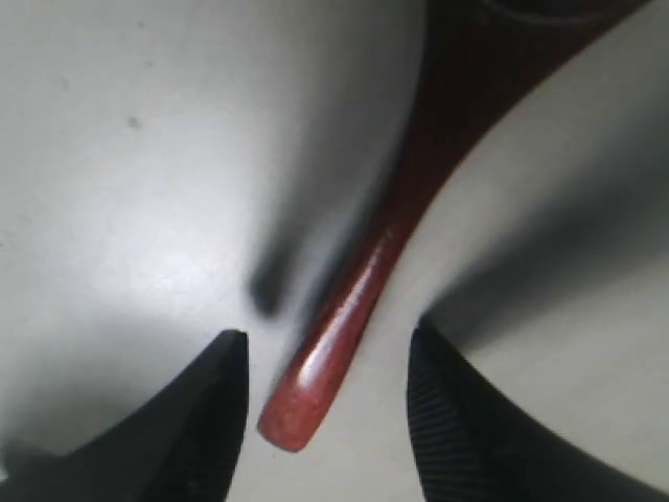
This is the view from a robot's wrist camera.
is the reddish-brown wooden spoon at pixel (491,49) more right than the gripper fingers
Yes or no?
yes
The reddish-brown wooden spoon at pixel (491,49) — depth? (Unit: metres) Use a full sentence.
Looking through the camera, the reddish-brown wooden spoon at pixel (491,49) is about 0.080 m away.
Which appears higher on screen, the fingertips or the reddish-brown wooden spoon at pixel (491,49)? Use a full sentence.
In the image, the reddish-brown wooden spoon at pixel (491,49) appears higher than the fingertips.
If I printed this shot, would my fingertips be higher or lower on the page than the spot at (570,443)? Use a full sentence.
The fingertips are higher in the shot.
